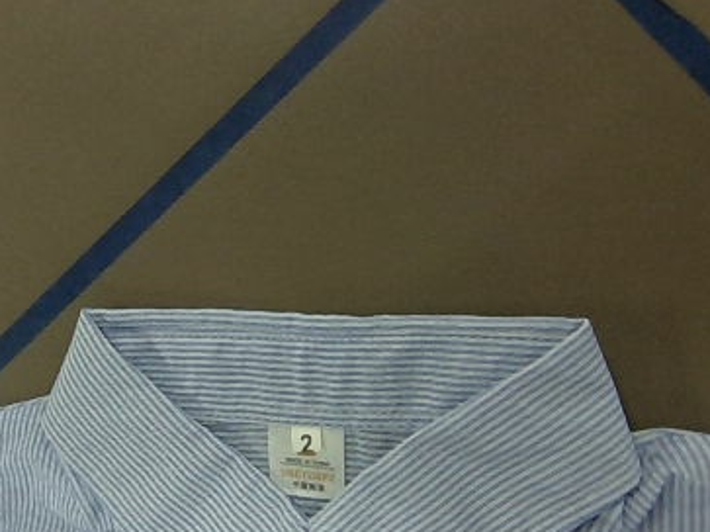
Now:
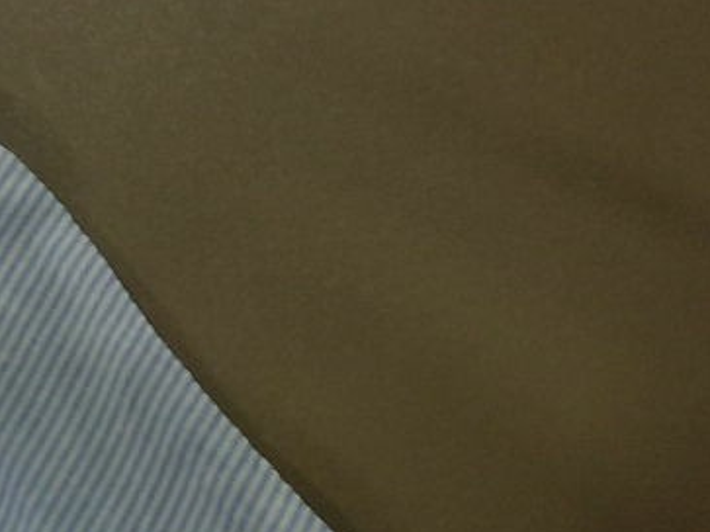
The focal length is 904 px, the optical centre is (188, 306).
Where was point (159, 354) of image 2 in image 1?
out of view
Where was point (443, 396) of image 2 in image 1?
out of view
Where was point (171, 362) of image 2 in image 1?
out of view
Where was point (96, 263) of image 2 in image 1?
out of view
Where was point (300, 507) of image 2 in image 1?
out of view
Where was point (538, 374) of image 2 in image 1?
out of view
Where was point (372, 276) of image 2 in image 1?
out of view
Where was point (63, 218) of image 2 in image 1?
out of view
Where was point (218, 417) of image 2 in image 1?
out of view
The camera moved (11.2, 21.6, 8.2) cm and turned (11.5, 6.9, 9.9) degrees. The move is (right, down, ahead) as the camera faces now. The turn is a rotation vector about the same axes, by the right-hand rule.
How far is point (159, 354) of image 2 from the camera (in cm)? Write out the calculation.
In image 1: out of view, so can't triangulate
Depth by eye ≈ 16.8 cm
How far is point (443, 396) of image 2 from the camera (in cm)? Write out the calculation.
In image 1: out of view, so can't triangulate
Depth by eye ≈ 15.8 cm
